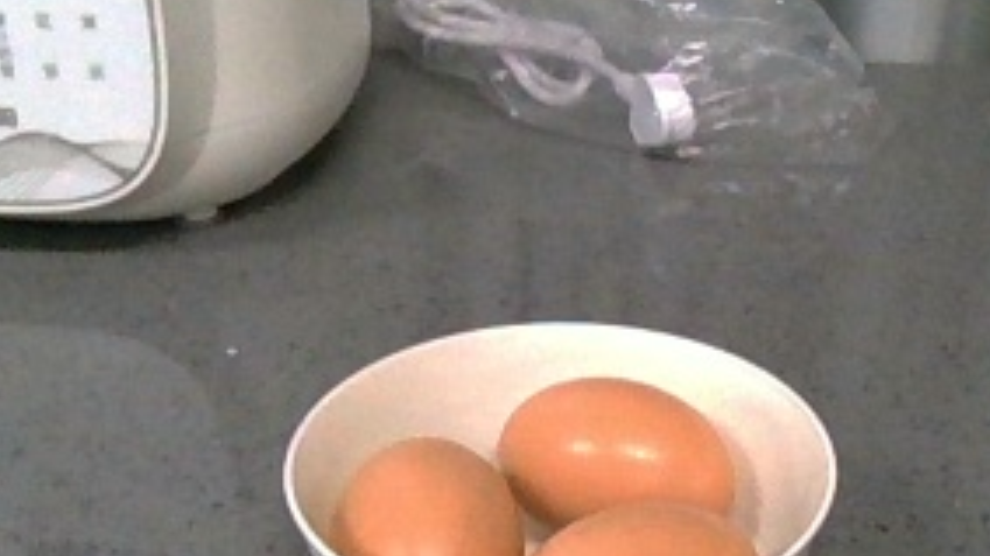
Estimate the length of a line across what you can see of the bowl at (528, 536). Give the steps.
Real size ≈ 10.8 cm
Opposite edges: (302, 536), (813, 536)
Apparent size = 813 − 302 = 511 px
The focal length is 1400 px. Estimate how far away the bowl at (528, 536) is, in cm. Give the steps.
Distance = focal length × real size / apparent size = 1400 × 10.8 / 511 = 29.6 cm
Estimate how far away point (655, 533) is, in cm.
28.3
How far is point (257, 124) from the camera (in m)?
0.497
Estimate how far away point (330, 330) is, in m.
0.455
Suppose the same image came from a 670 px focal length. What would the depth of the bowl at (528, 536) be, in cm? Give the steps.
Distance = focal length × real size / apparent size = 670 × 10.8 / 511 = 14.2 cm
